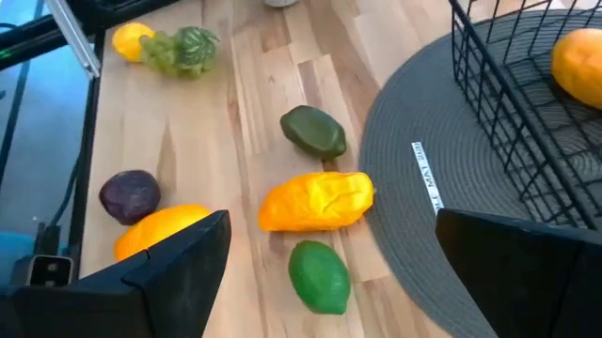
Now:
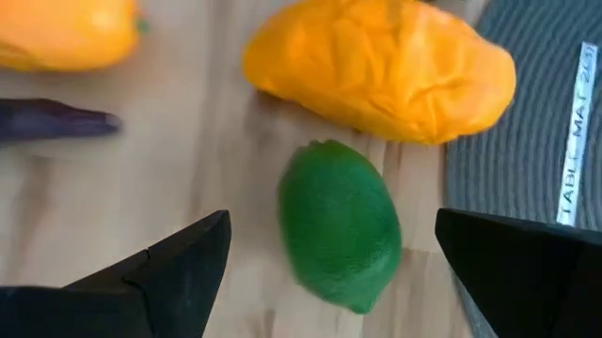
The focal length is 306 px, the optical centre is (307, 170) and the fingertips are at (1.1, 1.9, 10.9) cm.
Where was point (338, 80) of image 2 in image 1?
[292, 216]
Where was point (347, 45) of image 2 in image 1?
[290, 203]
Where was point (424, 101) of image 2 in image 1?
[328, 210]
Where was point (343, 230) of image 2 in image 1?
[316, 274]
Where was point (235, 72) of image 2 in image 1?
[259, 227]
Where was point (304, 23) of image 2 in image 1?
[273, 199]
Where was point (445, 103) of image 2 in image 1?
[336, 208]
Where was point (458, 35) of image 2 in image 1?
[331, 180]
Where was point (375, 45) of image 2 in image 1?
[300, 198]
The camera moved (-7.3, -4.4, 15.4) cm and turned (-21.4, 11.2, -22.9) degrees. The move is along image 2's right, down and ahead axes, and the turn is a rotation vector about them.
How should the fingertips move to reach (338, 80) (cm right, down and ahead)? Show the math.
In image 1: (292, 216)
Lens distortion: small
With the camera's turn undone = (292, 216) rotated by (21.4, -11.2, 22.9) degrees = (236, 80)
Parallax in x = 236 - 338 = -102 px
Pixels from centre = 236 - 307 = -71 px
Depth = (focal length * move right - pixels from centre * move ahead) / parallax = (306 * (-7.3) - (-71) * 15.4) / (-102) = (-2233.8 - (-1093.4)) / (-102) = -1140.4 / (-102) = 11.2 cm
Right of the camera = (x - centre x) * depth / focal length = (338 - 307) * 11.2 / 306 = 1.1 cm
Down from the camera = (y - centre y) * depth / focal length = (80 - 170) * 11.2 / 306 = -3.3 cm
From the fingertips = (right, down, depth) - fingertips = (1.1, -3.3, 11.2) - (1.1, 1.9, 10.9) = (0.0, -5.2, 0.3) cm
Between the fingers? no
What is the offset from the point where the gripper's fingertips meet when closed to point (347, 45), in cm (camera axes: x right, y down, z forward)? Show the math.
In image 1: (290, 203)
Lens distortion: small
With the camera's turn undone = (290, 203) rotated by (21.4, -11.2, 22.9) degrees = (239, 66)
Parallax in x = 239 - 347 = -108 px
Pixels from centre = 239 - 307 = -68 px
Depth = (focal length * move right - pixels from centre * move ahead) / parallax = (306 * (-7.3) - (-68) * 15.4) / (-108) = (-2233.8 - (-1047.2)) / (-108) = -1186.6 / (-108) = 11.0 cm
Right of the camera = (x - centre x) * depth / focal length = (347 - 307) * 11.0 / 306 = 1.4 cm
Down from the camera = (y - centre y) * depth / focal length = (45 - 170) * 11.0 / 306 = -4.5 cm
From the fingertips = (right, down, depth) - fingertips = (1.4, -4.5, 11.0) - (1.1, 1.9, 10.9) = (0.3, -6.4, 0.1) cm
Between the fingers? no
